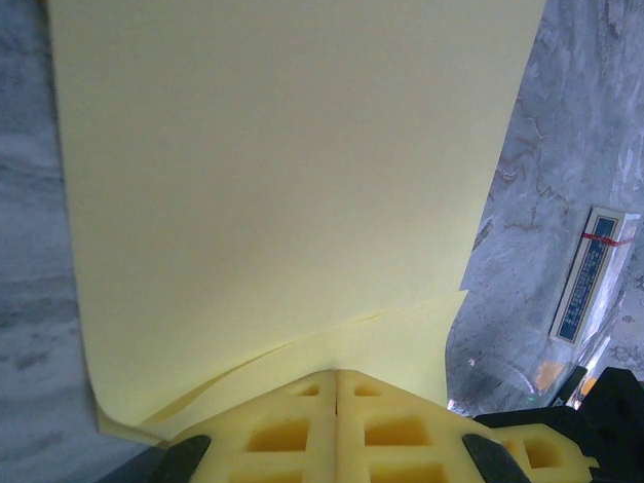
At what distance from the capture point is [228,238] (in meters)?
0.062

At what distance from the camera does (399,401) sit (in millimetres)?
73

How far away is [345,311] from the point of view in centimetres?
8.9

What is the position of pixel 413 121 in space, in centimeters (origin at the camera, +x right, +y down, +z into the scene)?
(2.0, -2.6, 8.6)

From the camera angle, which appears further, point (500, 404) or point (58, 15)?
point (500, 404)

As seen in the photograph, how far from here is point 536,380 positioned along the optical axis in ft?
0.917

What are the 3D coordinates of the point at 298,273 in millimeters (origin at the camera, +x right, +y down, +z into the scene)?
(-4, 6, 75)

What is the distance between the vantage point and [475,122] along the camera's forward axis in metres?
0.105

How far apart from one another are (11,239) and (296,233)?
0.041 metres

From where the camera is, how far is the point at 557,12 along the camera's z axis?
0.403 feet

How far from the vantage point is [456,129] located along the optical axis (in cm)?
10.0

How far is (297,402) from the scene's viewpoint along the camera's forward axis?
0.242 ft

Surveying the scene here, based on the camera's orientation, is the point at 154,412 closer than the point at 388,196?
Yes

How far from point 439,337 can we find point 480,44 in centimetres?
8.5

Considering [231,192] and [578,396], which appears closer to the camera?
[231,192]

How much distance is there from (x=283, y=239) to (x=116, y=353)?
0.100 ft

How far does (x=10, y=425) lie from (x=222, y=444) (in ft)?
0.088
